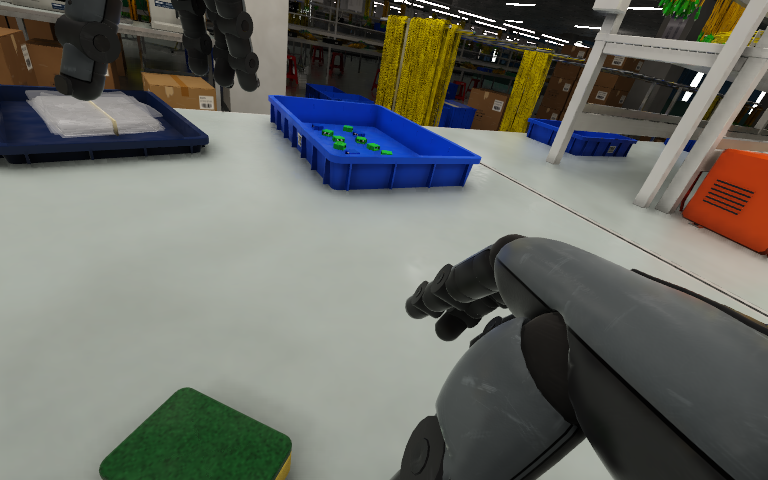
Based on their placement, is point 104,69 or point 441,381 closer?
point 104,69

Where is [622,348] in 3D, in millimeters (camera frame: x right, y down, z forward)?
(42, 19, 61)

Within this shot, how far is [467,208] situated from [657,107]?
9180 millimetres

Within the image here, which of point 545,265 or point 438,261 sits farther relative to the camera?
point 438,261

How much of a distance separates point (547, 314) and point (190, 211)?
1.813 ft

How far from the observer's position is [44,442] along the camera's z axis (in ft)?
0.77

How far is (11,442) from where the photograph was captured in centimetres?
23.1

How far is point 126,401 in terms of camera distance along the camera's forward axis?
10.52 inches

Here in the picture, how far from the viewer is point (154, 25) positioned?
2973 millimetres

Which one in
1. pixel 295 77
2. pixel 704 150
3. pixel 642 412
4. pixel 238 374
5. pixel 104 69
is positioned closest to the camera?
pixel 642 412

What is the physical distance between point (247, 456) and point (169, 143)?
64.6cm

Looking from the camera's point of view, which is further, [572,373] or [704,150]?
[704,150]

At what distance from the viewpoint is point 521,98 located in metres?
3.00

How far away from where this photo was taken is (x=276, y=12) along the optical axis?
332.9 cm

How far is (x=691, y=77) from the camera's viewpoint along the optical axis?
12.60 m

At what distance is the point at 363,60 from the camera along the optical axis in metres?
16.14

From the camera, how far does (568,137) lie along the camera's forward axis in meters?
1.18

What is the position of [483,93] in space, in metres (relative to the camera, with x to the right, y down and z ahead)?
(1.506, -2.217, 5.263)

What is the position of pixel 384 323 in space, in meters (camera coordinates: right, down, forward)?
(0.001, 0.094, 0.390)

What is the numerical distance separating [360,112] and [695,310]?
1.20 meters

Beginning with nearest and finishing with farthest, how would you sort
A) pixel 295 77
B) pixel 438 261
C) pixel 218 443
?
1. pixel 218 443
2. pixel 438 261
3. pixel 295 77

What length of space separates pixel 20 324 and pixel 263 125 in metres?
0.80

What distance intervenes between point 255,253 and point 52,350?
0.21m
